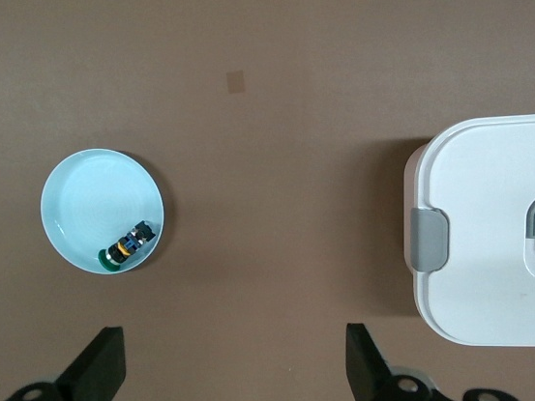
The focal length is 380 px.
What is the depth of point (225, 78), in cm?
51.9
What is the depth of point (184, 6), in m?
0.511
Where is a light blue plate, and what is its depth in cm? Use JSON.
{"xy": [98, 194], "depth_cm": 55.5}
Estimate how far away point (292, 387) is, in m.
0.571
